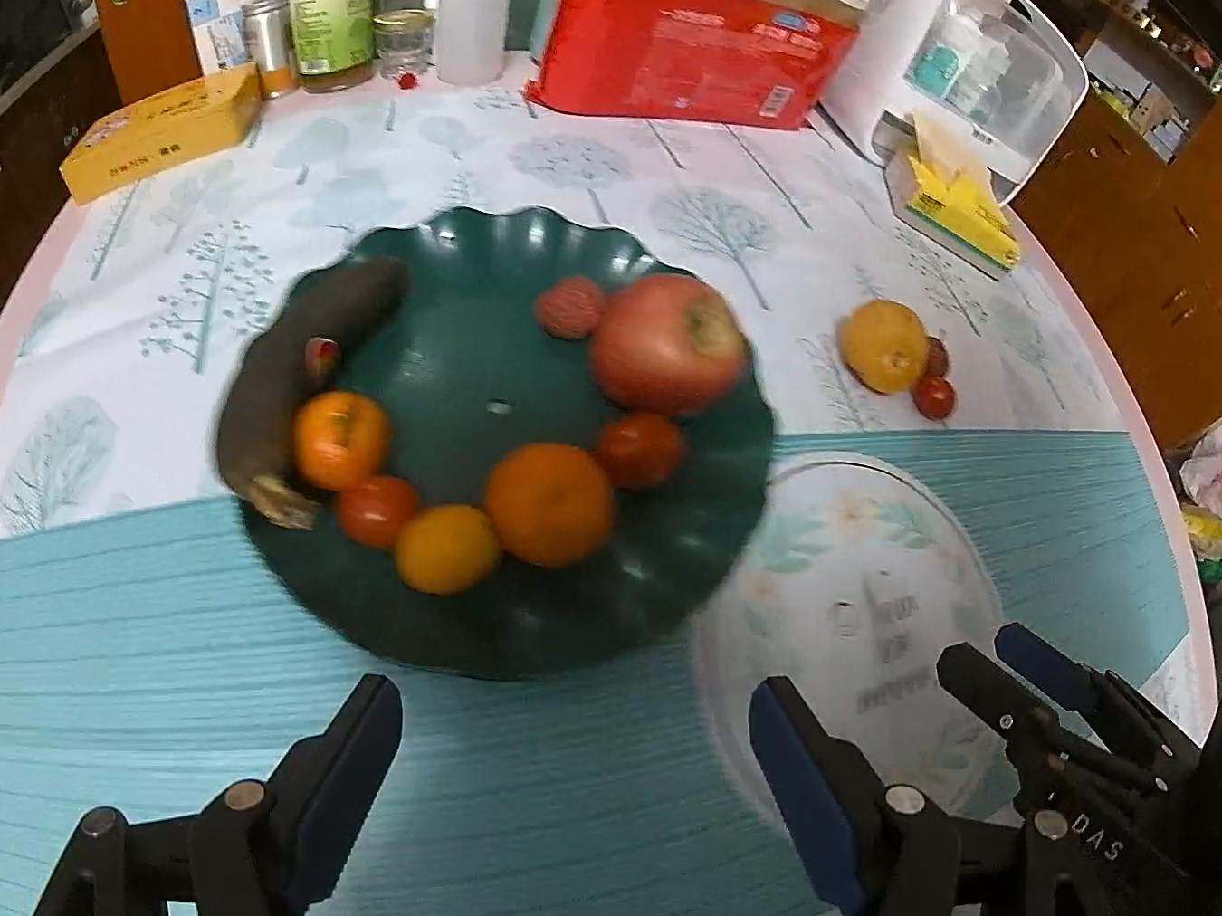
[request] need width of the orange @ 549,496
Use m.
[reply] 0.044 meters
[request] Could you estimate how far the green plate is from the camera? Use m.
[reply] 0.248 meters
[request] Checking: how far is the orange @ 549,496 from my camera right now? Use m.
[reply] 0.193 meters
